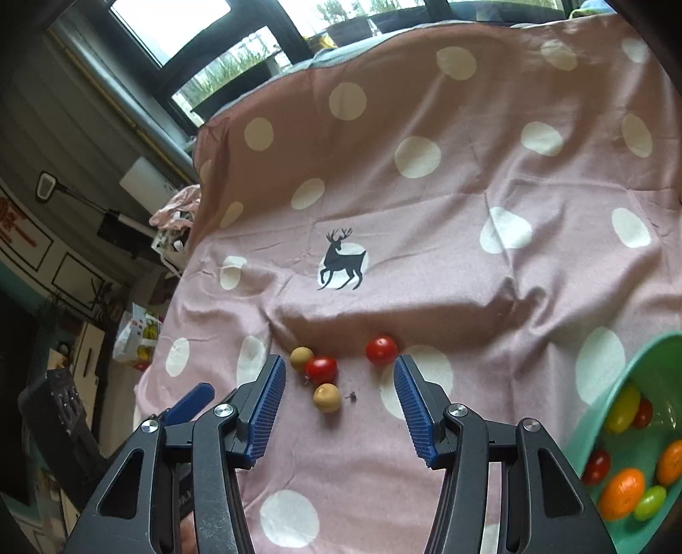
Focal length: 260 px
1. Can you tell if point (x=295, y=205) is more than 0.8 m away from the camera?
No
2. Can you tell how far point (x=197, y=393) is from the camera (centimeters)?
Its depth is about 18.9 cm.
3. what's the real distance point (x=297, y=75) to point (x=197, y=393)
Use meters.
It comes to 0.498 m.
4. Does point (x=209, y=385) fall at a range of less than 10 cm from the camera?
No
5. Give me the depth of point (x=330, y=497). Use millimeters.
Its depth is about 191 mm.
